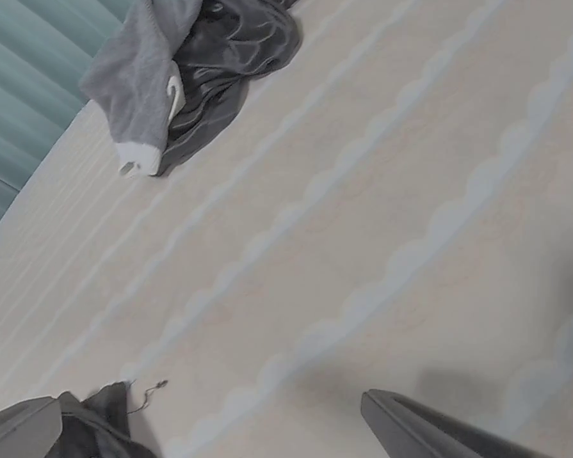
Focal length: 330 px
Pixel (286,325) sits 176 millimetres from the camera.
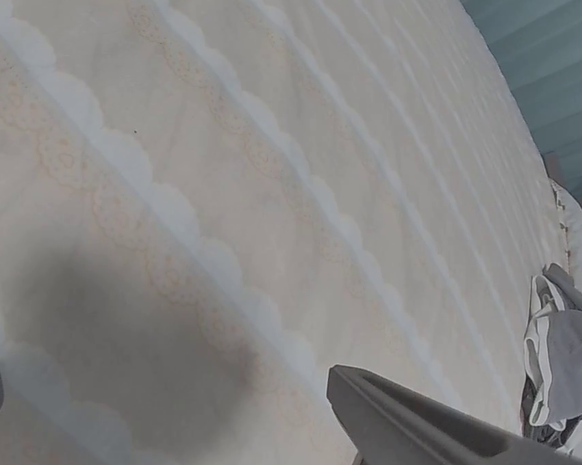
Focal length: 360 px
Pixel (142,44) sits 134 millimetres from the camera.
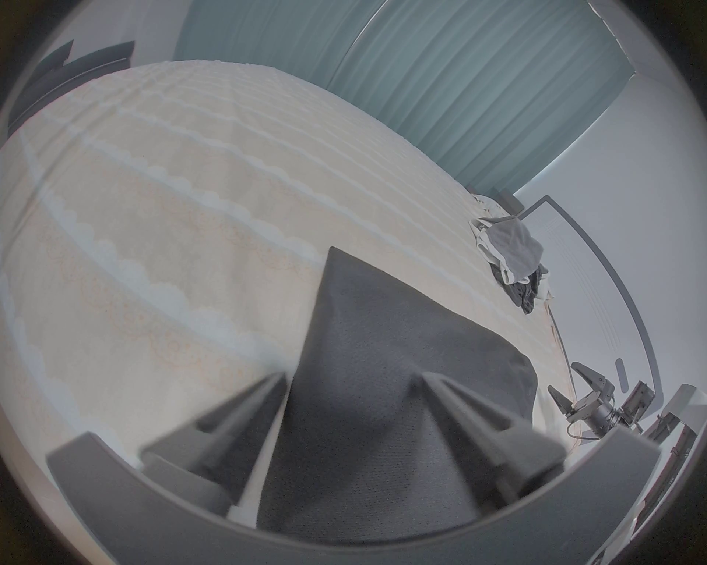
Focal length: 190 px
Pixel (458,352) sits 154 millimetres from the camera.
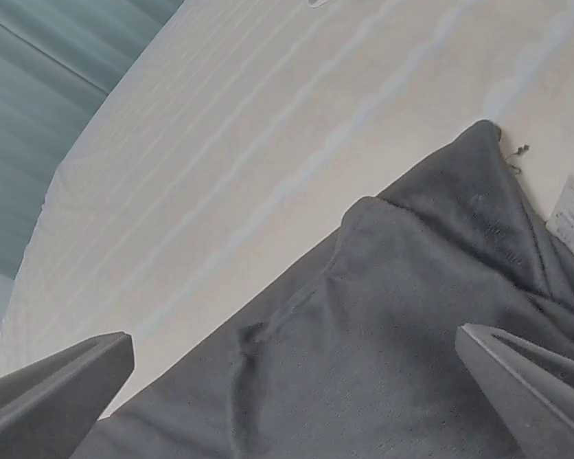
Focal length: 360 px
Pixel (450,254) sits 144 millimetres from the camera.
